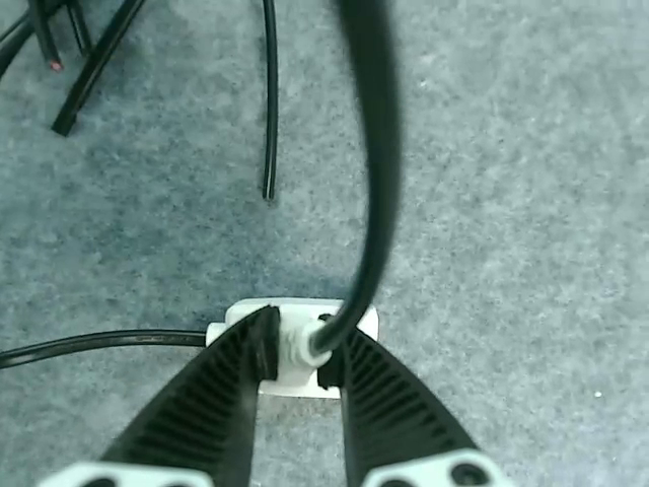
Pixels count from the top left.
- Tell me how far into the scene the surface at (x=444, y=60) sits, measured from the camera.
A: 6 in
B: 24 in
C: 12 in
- A: 6 in
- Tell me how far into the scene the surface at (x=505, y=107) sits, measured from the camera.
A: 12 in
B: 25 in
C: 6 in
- C: 6 in
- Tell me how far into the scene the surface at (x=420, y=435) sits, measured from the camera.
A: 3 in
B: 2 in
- A: 3 in
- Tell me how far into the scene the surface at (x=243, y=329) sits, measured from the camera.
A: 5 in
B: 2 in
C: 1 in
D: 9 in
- A: 5 in
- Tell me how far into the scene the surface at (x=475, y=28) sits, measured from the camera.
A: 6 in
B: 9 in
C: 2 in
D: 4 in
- A: 6 in
